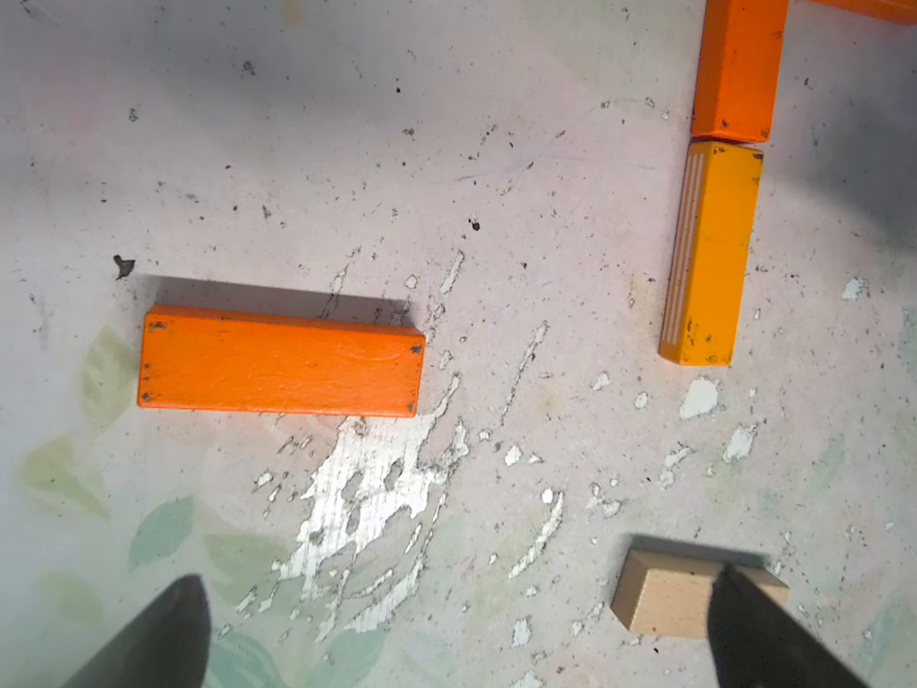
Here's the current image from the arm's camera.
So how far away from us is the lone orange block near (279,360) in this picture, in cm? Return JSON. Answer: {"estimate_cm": 18.1}
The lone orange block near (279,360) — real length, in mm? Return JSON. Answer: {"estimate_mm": 88}
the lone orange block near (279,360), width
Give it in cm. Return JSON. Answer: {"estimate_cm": 3.0}
